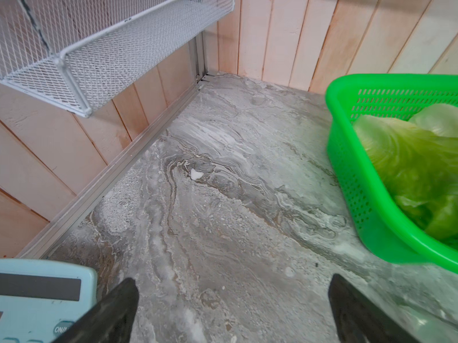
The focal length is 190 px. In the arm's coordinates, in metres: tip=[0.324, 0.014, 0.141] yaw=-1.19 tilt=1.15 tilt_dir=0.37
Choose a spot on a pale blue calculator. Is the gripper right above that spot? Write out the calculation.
Pale blue calculator: at (23, 296)
Where the gripper would land: (230, 313)
Error right in the picture ≈ -0.184 m
Error up in the picture ≈ 0.008 m
Picture right, in the arm's axes = (cos(yaw), sin(yaw)) = (cos(-1.19), sin(-1.19)) = (0.372, -0.928)
Picture up, in the arm's axes = (-sin(yaw), cos(yaw)) = (0.928, 0.372)
Move = error right * picture right + error up * picture up = -0.184 * (0.372, -0.928) + 0.008 * (0.928, 0.372) = (-0.061, 0.174) m
Goal = tip + move = (0.324, 0.014) + (-0.061, 0.174) = (0.263, 0.188) m
Distance to move = sqrt((-0.061)^2 + 0.174^2) = 0.184 m
Lined up (within 0.02 m)? 0.184 >= 0.02, so no
